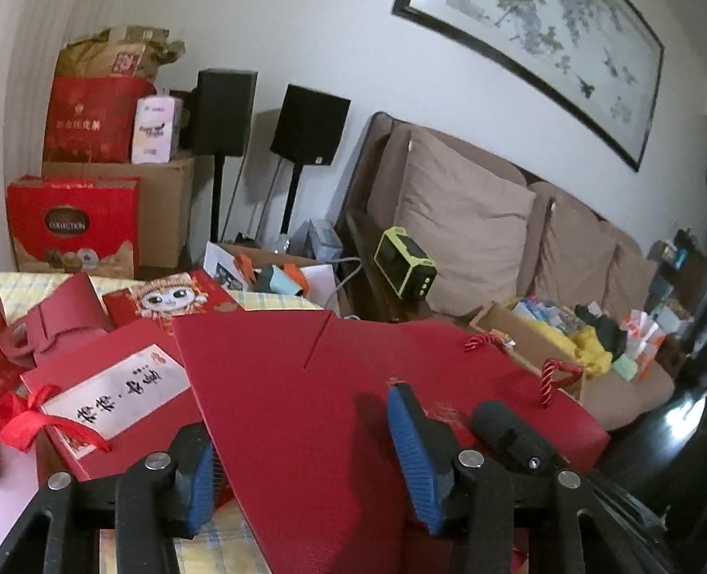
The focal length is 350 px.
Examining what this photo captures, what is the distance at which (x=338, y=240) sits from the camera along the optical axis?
3.565 feet

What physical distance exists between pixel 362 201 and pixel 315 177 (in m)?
0.190

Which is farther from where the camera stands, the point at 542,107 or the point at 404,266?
the point at 542,107

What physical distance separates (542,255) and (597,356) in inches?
18.65

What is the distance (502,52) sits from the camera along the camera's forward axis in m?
1.067

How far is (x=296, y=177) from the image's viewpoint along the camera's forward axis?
1.039m

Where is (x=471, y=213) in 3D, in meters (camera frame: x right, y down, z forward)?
(0.367, -0.225, 1.017)

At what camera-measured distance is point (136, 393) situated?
179 millimetres

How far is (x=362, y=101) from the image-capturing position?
1.083 m

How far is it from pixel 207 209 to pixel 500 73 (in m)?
1.238

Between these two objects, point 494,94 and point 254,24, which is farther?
point 494,94

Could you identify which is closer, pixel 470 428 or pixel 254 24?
pixel 470 428

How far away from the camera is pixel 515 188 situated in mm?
1125

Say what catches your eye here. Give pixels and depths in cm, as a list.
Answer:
- flattened red paper bag (344, 408): 12.2 cm
- red gift box (111, 391): 17.3 cm
- desk (225, 566): 17.5 cm

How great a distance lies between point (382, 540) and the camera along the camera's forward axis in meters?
0.081

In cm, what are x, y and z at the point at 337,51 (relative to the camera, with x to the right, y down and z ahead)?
(-2.9, -78.4, 96.9)

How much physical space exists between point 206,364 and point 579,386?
0.963 meters

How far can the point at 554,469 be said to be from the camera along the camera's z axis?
106mm
